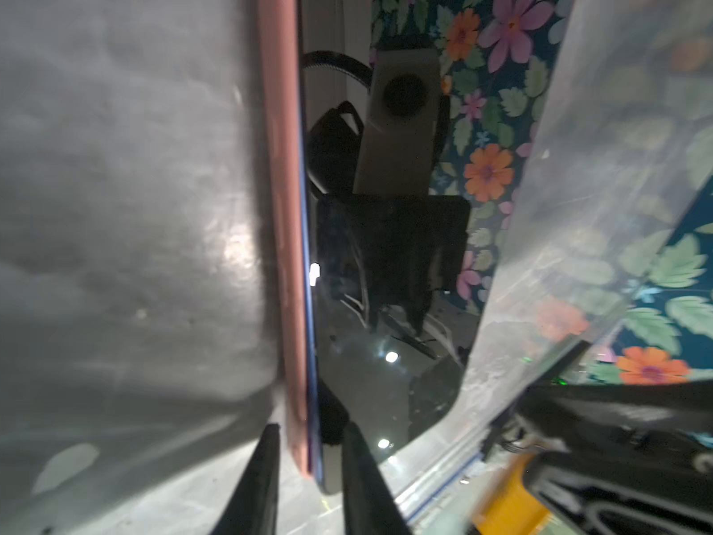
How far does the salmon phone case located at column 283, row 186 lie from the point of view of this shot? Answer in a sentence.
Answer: The range from the camera to the salmon phone case located at column 283, row 186 is 5.7 cm.
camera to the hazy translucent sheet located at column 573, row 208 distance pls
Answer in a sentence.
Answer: From the viewpoint of this photo, the hazy translucent sheet located at column 573, row 208 is 18.0 cm away.
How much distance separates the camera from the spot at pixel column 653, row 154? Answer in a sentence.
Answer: The spot at pixel column 653, row 154 is at a depth of 22.7 cm.
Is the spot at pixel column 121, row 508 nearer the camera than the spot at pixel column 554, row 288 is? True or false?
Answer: True.
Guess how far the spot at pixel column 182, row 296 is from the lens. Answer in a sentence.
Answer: Along the camera's viewing axis, the spot at pixel column 182, row 296 is 5.7 cm out.
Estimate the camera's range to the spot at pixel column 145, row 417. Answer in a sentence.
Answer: The distance from the camera to the spot at pixel column 145, row 417 comes out to 6.3 cm.
